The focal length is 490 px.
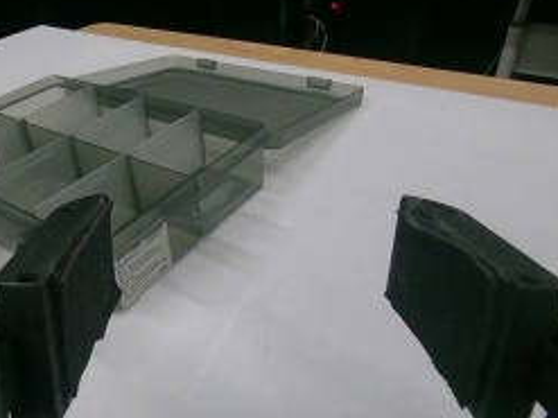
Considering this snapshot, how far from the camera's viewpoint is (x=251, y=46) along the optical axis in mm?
586

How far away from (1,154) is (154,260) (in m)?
0.147

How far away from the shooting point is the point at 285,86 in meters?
0.420

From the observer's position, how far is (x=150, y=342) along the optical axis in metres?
0.205

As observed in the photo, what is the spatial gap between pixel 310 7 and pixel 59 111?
174.1 centimetres

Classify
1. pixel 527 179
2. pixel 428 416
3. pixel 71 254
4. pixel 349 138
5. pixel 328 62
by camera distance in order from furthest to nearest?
1. pixel 328 62
2. pixel 349 138
3. pixel 527 179
4. pixel 428 416
5. pixel 71 254

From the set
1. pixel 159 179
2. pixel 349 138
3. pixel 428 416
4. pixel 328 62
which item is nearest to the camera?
pixel 428 416

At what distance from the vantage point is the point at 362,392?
0.620ft

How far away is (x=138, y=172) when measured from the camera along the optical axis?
0.840 feet

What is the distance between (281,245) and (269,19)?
1579mm

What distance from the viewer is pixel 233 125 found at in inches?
11.53

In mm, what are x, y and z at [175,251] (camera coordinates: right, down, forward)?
(-52, 21, 241)

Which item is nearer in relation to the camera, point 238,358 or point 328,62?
point 238,358

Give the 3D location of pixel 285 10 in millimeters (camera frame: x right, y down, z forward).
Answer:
(18, -701, 1761)

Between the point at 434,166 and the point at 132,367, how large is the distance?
22.0 cm

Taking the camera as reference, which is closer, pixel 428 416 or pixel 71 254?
pixel 71 254

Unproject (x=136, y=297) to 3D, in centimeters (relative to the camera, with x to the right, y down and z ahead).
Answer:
(-6.7, 4.1, 22.3)

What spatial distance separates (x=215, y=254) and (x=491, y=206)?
0.154 m

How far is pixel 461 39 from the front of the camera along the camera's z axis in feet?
5.355

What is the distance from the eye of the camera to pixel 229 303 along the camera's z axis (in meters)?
0.224

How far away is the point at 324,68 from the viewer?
20.31 inches

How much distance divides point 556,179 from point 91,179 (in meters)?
0.263
